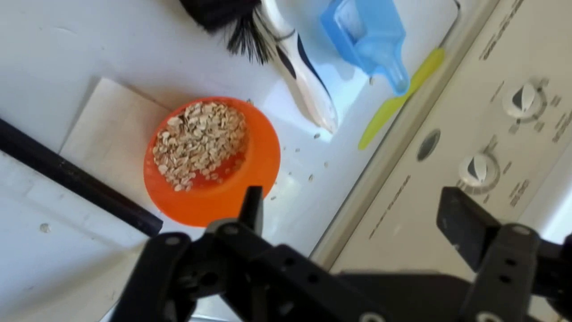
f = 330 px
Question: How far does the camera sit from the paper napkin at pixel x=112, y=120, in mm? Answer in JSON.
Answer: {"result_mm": 286}

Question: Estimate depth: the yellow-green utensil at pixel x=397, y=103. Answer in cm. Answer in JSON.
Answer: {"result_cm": 44}

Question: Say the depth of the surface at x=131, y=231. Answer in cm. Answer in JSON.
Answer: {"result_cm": 33}

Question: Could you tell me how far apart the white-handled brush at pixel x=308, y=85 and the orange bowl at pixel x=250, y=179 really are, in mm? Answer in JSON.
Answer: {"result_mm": 115}

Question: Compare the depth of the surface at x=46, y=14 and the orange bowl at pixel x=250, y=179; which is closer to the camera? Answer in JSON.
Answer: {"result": "surface at x=46, y=14"}

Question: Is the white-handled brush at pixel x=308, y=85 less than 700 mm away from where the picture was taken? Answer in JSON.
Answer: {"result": true}

